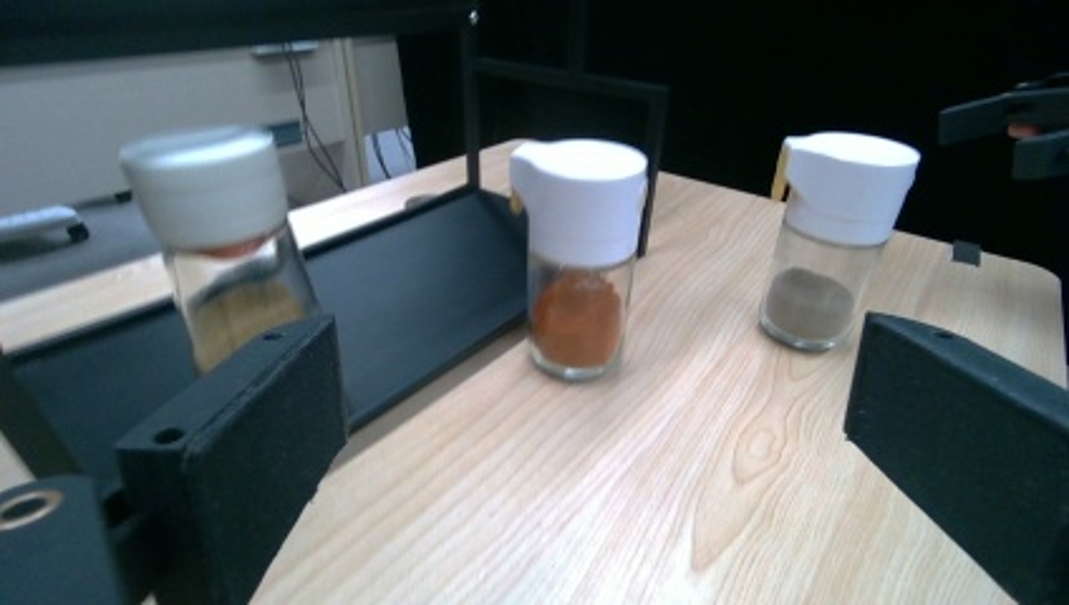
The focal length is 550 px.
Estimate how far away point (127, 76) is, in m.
1.264
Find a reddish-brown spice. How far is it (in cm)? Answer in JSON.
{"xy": [576, 318], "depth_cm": 30.8}
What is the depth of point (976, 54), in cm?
59.0
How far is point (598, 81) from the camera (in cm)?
43.4
